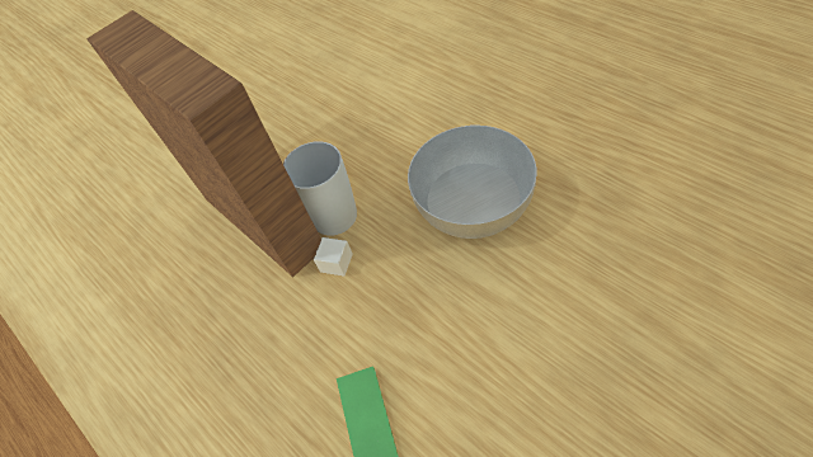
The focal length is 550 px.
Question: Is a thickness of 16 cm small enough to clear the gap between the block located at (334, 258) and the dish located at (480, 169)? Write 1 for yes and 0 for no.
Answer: 0

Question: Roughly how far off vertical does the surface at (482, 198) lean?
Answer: 90 degrees

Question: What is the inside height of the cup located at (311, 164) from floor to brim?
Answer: 7 cm

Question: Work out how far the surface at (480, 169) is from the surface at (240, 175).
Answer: 25 cm

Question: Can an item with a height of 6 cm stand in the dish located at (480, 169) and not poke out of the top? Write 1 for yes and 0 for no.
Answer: 0

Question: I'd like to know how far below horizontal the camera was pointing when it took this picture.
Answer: 55 degrees

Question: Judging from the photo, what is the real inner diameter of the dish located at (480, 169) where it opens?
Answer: 12 cm

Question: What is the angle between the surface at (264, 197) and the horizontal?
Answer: 90 degrees

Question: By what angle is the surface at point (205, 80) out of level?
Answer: 0 degrees

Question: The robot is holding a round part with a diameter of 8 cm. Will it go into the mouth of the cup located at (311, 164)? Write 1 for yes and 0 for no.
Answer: 0

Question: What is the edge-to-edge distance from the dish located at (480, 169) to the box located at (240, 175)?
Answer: 10 cm

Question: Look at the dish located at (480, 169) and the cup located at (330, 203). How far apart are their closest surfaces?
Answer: 6 cm

